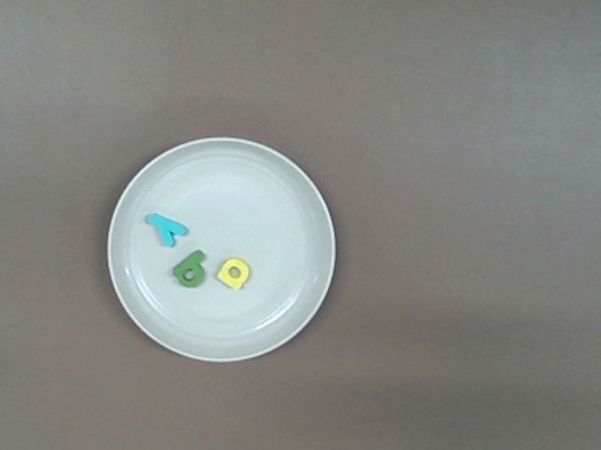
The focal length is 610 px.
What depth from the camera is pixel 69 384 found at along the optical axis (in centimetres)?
54.8

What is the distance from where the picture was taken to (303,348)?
57.0 cm

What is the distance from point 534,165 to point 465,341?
0.569 ft

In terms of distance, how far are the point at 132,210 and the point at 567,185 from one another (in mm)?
395

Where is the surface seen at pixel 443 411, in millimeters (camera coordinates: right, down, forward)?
(138, 182, 592)

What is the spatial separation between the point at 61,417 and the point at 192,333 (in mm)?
154

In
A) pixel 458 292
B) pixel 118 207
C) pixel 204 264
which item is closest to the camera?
pixel 118 207

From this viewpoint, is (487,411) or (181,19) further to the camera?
(487,411)

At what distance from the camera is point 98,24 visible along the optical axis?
0.517 meters

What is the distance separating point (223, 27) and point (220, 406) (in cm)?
34.5

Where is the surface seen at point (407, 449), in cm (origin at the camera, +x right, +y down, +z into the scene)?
(10.5, 22.1, 59.3)

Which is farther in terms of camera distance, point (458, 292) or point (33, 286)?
point (458, 292)

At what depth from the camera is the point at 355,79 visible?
0.548 meters

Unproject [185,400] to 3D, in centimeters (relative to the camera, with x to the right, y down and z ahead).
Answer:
(-10.9, 16.8, 56.2)

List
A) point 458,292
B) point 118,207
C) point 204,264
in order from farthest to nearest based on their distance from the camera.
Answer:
point 458,292, point 204,264, point 118,207

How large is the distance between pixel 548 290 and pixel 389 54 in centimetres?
26.6

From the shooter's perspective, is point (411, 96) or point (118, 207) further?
point (411, 96)

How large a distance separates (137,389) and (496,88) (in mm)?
428

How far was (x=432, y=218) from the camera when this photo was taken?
0.570m

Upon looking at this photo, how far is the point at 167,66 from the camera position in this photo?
20.77 inches

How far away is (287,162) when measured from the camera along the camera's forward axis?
0.523 metres

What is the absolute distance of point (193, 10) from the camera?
1.723ft

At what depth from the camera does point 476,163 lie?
0.569 metres
